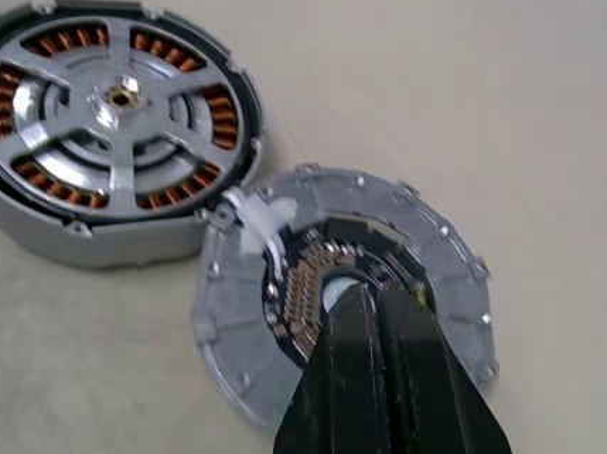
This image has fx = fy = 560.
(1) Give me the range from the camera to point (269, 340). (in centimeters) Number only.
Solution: 12.7
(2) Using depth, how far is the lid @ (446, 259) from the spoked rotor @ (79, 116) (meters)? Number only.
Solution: 0.108
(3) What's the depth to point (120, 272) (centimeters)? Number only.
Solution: 16.4
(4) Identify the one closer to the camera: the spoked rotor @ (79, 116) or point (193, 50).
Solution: spoked rotor @ (79, 116)
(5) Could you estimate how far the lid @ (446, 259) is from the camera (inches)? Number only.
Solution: 5.8
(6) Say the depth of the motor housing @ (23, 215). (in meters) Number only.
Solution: 0.144
